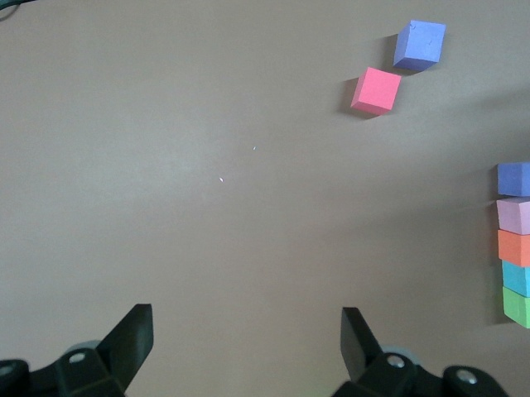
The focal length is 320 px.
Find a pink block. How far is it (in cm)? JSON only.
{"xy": [376, 90], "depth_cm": 55.1}
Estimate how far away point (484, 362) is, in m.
0.66
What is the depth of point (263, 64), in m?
0.61
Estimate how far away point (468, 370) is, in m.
0.10
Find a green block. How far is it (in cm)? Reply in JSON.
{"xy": [516, 303], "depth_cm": 61.5}
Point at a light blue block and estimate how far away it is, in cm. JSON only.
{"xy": [420, 40], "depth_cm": 54.3}
